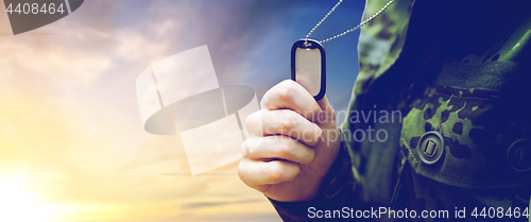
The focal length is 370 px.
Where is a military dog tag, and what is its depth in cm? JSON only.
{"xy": [309, 66], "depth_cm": 27.4}
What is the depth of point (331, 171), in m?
0.327
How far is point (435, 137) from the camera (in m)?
0.263
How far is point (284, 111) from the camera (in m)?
0.274
